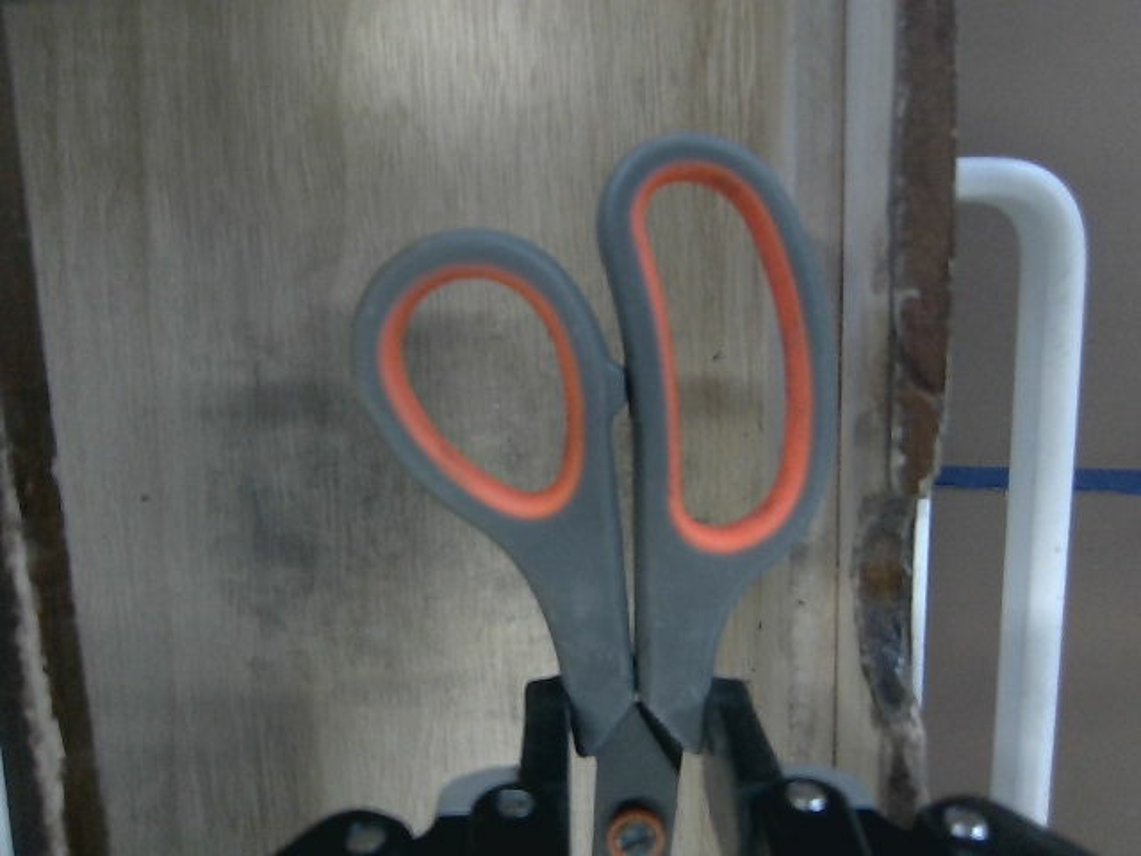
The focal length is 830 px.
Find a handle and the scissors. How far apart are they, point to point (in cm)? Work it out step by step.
Handle: pixel (696, 569), depth ~ 14.0 cm
Scissors: pixel (639, 694), depth ~ 14.6 cm
Gap across the image ~ 2.5 cm
Depth gap = 14.6 - 14.0 = 0.6 cm
Straight-line distance = sqrt(gap across the image**2 + depth gap**2) = sqrt(2.5**2 + 0.6**2) = 2.6 cm
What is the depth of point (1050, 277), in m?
0.161
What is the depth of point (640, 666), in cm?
14.5
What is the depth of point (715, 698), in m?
0.148
